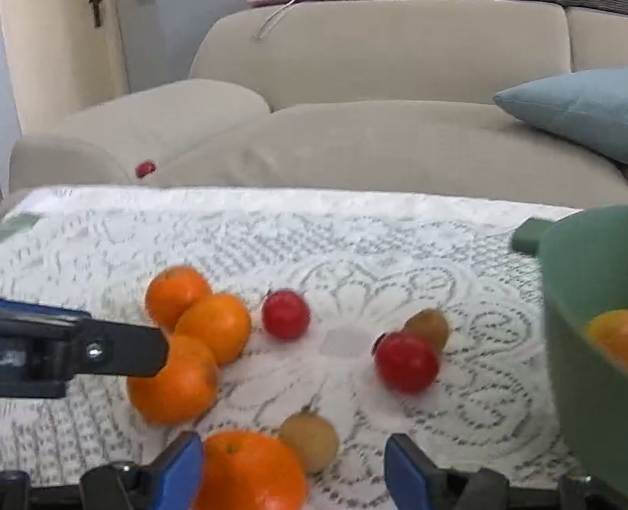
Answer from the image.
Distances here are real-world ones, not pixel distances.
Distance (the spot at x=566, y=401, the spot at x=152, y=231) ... 0.425 m.
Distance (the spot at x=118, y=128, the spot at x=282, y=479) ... 0.854 m.
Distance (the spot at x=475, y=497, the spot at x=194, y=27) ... 1.711 m.
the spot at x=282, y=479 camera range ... 0.171 m.
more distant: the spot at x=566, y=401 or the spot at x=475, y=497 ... The spot at x=566, y=401.
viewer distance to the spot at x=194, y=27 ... 1.539 m.
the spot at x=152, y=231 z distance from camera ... 0.501 m.
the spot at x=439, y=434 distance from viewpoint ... 0.224 m.
